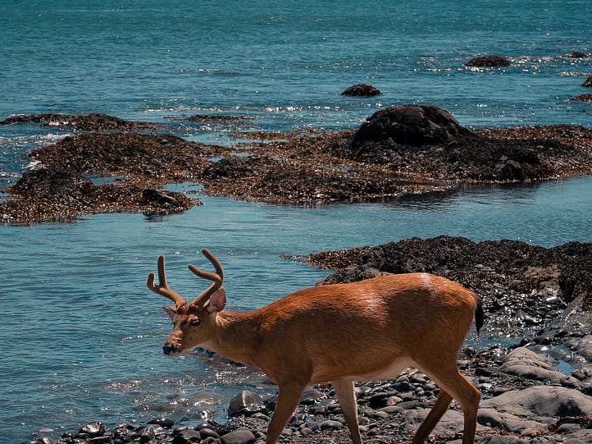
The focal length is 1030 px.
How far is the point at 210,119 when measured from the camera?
34.9 metres

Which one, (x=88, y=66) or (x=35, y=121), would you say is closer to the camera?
(x=35, y=121)

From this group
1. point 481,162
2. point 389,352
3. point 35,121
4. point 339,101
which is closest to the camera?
point 389,352

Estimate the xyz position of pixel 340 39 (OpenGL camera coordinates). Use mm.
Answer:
(3344, 13676, -78276)

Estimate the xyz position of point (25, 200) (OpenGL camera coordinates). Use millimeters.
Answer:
(-5699, 452, -21611)

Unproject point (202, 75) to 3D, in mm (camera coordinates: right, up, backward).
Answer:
(-4654, 7269, -51242)

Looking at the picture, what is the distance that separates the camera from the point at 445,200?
22724mm

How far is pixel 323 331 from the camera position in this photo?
863 cm

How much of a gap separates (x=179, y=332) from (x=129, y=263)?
882 cm

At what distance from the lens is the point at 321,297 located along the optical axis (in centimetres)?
887

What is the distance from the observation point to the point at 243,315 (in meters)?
9.03

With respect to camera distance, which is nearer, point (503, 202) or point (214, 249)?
point (214, 249)

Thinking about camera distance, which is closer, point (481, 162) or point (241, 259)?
point (241, 259)

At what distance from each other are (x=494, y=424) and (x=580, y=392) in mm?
1457

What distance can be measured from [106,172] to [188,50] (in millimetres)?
43114

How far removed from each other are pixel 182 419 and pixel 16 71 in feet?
141

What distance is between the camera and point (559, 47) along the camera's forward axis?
72.5m

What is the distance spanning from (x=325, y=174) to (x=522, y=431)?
48.4ft

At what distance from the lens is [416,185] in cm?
2428

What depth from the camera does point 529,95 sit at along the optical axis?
44071mm

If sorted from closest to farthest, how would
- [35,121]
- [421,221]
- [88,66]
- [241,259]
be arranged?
[241,259] < [421,221] < [35,121] < [88,66]

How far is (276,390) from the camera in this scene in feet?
39.7

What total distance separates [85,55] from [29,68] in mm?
8749
